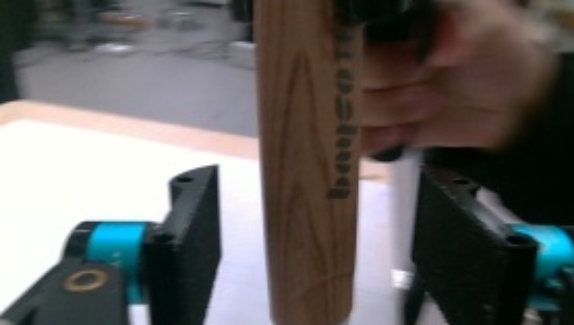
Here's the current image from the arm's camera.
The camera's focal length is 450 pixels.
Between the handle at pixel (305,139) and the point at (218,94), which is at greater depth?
The point at (218,94), it's more distant.

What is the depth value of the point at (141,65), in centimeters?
Its depth is about 291.8 centimeters.

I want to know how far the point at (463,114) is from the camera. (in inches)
That's 8.5 inches.

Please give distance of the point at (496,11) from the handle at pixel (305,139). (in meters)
Roughly 0.138 meters in a straight line.

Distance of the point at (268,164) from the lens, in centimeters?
Around 8.7 centimeters.

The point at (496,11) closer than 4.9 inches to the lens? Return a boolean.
False

